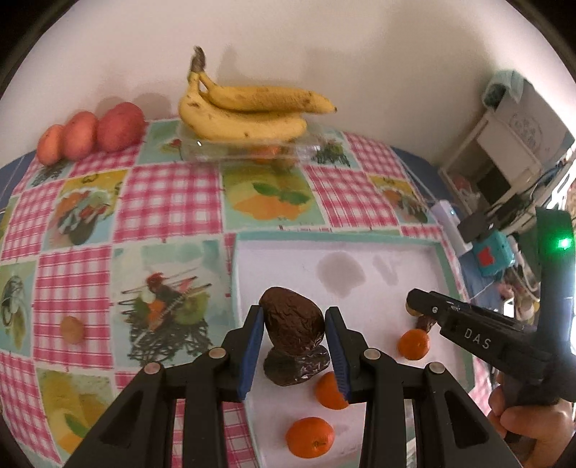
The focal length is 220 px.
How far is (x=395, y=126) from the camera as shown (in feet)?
1.35

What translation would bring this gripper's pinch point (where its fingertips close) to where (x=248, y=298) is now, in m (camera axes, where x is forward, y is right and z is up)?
(0.061, -0.038, -0.006)

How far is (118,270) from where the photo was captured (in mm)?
165

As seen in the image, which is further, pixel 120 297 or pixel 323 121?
pixel 323 121

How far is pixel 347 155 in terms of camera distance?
367 millimetres

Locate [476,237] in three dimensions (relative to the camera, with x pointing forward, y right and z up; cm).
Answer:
(30.0, 33.8, 3.0)

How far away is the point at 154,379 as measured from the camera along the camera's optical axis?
0.190 feet

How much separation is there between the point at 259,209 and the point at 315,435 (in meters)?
0.23

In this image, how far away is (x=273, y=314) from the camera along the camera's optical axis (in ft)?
0.39

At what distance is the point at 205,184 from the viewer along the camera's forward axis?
0.786ft

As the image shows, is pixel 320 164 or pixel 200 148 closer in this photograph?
pixel 200 148

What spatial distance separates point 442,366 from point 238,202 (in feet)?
0.76

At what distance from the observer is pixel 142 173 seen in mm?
220

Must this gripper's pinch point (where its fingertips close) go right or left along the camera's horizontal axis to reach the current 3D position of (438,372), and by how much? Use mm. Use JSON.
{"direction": "right", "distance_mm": 54}

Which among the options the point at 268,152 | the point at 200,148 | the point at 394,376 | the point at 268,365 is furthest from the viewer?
the point at 268,152

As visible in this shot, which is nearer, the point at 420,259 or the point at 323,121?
the point at 420,259

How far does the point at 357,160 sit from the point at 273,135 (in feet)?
0.65

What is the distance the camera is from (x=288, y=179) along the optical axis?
0.924ft

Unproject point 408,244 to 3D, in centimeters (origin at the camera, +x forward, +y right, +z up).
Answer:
(26.7, 15.6, 1.1)

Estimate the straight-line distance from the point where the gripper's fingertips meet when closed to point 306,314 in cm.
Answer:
1.6

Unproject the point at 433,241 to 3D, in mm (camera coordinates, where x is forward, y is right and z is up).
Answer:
(275, 207, 17)

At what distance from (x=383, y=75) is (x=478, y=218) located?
32.2 centimetres

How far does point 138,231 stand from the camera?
0.611 ft

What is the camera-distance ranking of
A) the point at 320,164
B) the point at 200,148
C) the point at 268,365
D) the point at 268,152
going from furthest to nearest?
1. the point at 320,164
2. the point at 268,152
3. the point at 200,148
4. the point at 268,365

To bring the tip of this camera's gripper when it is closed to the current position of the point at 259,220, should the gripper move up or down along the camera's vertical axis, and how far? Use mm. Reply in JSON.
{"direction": "up", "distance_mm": 70}

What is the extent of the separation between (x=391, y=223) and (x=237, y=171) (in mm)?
225

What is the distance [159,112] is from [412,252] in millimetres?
472
